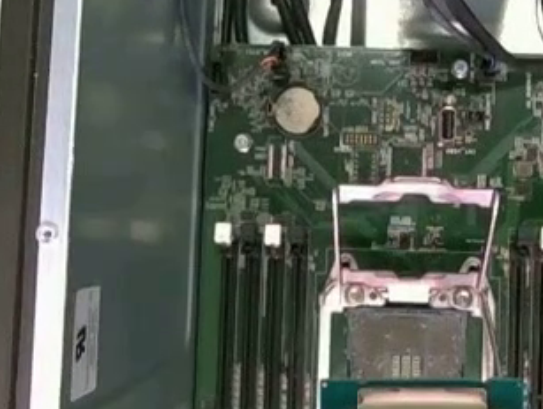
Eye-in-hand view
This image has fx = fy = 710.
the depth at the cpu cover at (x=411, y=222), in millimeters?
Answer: About 301 millimeters from the camera.
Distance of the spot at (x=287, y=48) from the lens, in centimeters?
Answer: It's roughly 31.4 centimeters from the lens.
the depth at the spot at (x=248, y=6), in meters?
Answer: The spot at (x=248, y=6) sits about 0.334 meters away.
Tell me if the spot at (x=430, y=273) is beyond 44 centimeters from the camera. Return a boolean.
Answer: false
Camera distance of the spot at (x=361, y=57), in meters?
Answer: Somewhere near 0.309 meters.
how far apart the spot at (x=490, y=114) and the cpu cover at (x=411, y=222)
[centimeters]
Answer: Roughly 5.9 centimeters.
